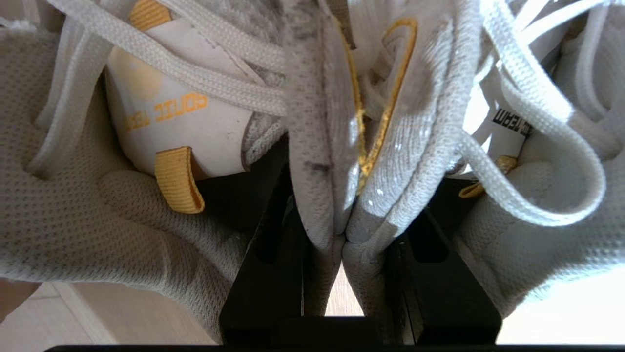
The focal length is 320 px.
In this picture, how far from the camera is pixel x=104, y=294, in m? Answer in JSON.

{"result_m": 0.264}

Next, the distance between pixel x=30, y=334 and pixel x=104, y=294. Use m. Answer in JSON.

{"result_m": 0.089}

Pixel x=82, y=293 is less than 0.4 m from camera, true? Answer in JSON.

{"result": true}

Estimate how far from the lens pixel x=573, y=333 is. Use m. Answer in JSON.

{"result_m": 0.250}

distance camera pixel x=107, y=323
Use m. Answer in JSON.

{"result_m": 0.277}

Guess how far pixel x=30, y=334 is from the lens. Use m. Answer in JSON.

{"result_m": 0.280}

What's the camera's distance to pixel x=91, y=330, in m? Answer in JSON.

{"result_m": 0.280}

